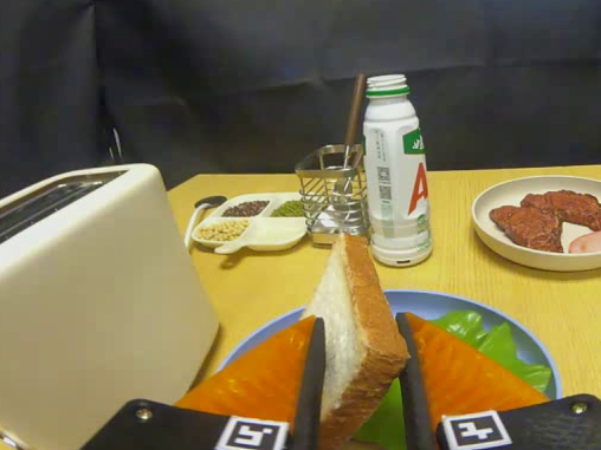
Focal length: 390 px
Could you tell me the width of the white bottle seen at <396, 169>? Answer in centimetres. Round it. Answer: 6
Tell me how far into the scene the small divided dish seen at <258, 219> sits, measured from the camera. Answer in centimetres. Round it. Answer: 52
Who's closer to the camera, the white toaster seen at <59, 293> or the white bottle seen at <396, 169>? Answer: white toaster
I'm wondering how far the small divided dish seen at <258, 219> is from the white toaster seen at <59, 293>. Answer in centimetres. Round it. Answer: 38
